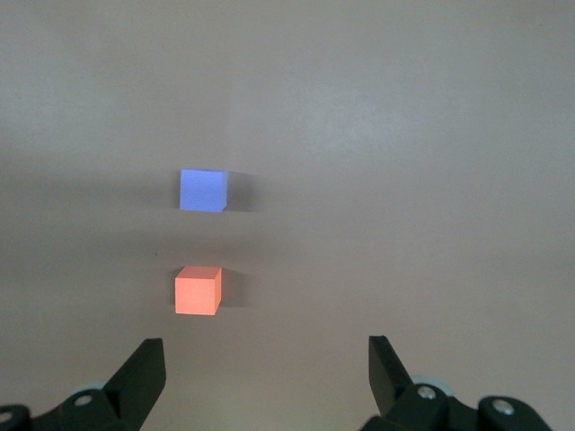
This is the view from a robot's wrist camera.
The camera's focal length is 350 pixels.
* **pixel column 84, row 81 depth from viewpoint:** 53.5 centimeters
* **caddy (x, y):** not in view
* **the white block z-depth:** white block not visible
* **purple block pixel:** column 202, row 189
